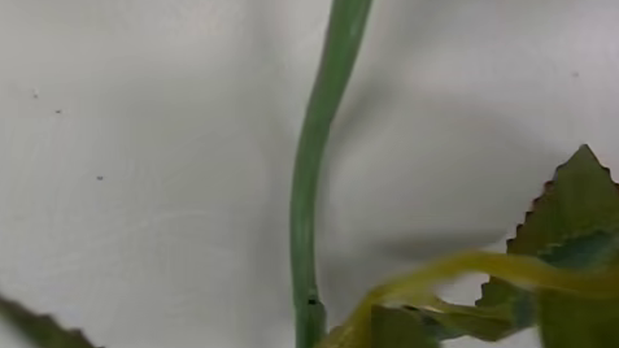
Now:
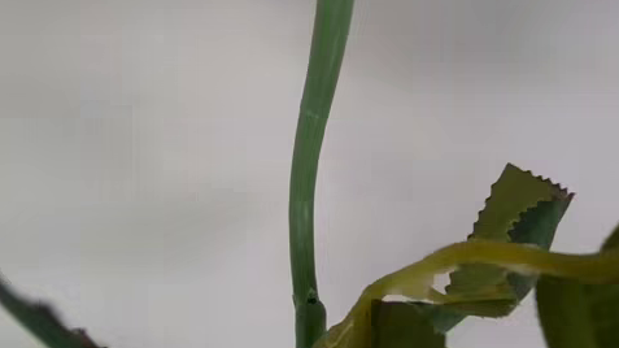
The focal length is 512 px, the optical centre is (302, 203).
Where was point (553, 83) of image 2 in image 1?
out of view
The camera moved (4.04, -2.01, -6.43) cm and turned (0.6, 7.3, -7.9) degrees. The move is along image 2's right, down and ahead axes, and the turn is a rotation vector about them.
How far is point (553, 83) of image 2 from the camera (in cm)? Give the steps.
Match in image 1: out of view, so can't triangulate
Depth by eye ~ 14.9 cm
